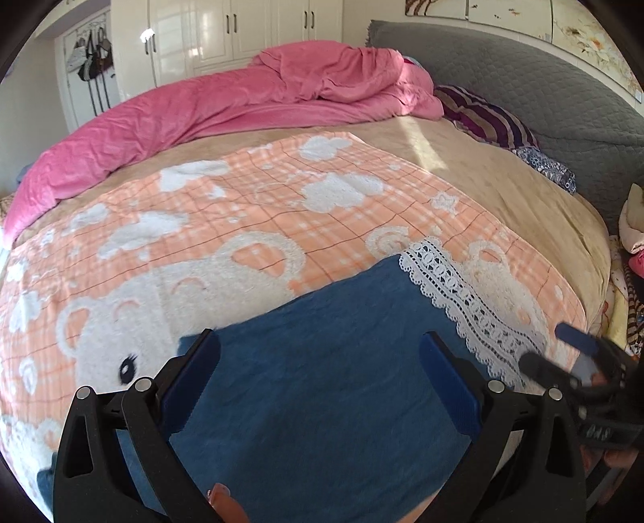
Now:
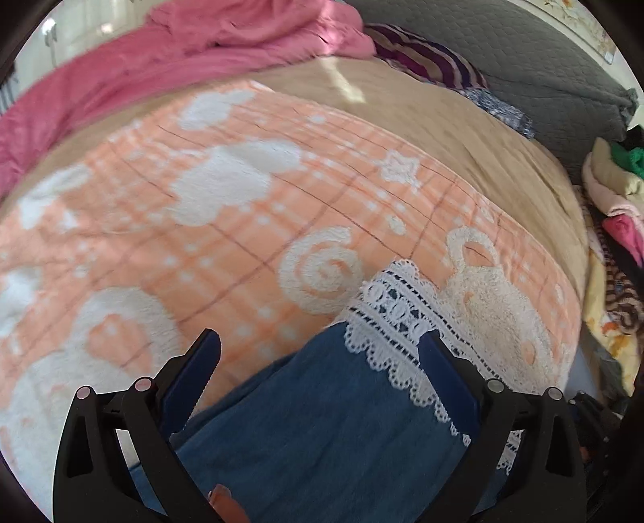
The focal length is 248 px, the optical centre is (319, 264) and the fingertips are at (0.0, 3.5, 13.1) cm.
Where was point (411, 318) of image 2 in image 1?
[435, 262]
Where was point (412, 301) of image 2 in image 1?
[436, 254]
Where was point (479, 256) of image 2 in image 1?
[491, 256]
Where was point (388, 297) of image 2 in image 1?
[423, 250]
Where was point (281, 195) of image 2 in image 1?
[370, 206]
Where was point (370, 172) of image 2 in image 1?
[425, 202]
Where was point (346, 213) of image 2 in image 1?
[407, 219]
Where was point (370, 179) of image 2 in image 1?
[424, 205]
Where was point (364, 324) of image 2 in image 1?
[409, 258]
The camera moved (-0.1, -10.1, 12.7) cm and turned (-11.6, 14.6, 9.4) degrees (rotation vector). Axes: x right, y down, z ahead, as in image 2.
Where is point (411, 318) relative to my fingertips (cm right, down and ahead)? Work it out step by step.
Same point in image 1: (435, 262)
Lens distortion: small
Corrected for the turn = (435, 262) rotated by (11.6, -14.6, -9.4) degrees = (361, 200)
Disparity in y = 200 - 318 = -118 px
Pixels from centre = 200 - 264 = -64 px
Depth = (focal length * move down - pixels from centre * move ahead) / disparity = (248 * (-10.1) - (-64) * 12.7) / (-118) = (-2504.8 - (-812.8)) / (-118) = -1692 / (-118) = 14.3 cm
Right of the camera ≈ 5.6 cm
Down from the camera ≈ 3.3 cm
Offset = (right, down, depth) - fingertips = (5.6, 3.3, 14.3) - (0.0, 3.5, 13.1) = (5.6, -0.2, 1.2) cm
Is that point where the fingertips would close? no
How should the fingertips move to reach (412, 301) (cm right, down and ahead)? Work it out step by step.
Same point in image 1: (436, 254)
Lens distortion: small
Corrected for the turn = (436, 254) rotated by (11.6, -14.6, -9.4) degrees = (361, 192)
Disparity in y = 192 - 301 = -109 px
Pixels from centre = 192 - 264 = -72 px
Depth = (focal length * move down - pixels from centre * move ahead) / disparity = (248 * (-10.1) - (-72) * 12.7) / (-109) = (-2504.8 - (-914.4)) / (-109) = -1590.4 / (-109) = 14.6 cm
Right of the camera ≈ 5.8 cm
Down from the camera ≈ 2.3 cm
Offset = (right, down, depth) - fingertips = (5.8, 2.3, 14.6) - (0.0, 3.5, 13.1) = (5.8, -1.2, 1.5) cm
Is that point where the fingertips would close? no
